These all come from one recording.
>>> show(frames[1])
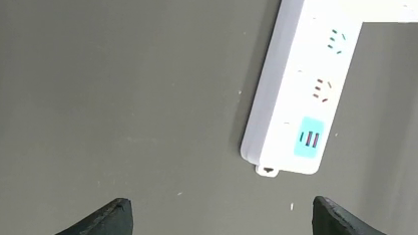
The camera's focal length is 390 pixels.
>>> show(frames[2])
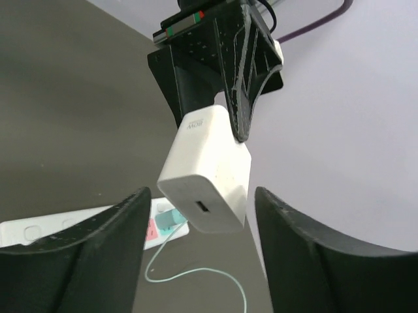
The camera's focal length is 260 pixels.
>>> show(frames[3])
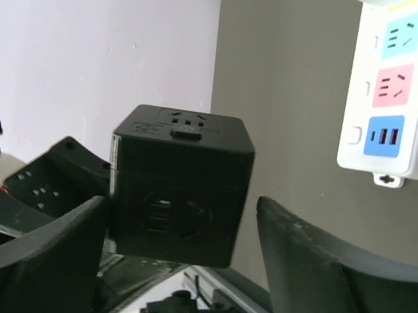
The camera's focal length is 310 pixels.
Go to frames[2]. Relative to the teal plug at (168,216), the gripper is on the right.
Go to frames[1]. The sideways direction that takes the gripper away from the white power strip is left.
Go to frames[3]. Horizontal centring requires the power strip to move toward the left.
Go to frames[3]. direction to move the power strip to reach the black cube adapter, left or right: left
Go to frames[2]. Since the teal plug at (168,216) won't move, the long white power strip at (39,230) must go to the right in the image to meet it.
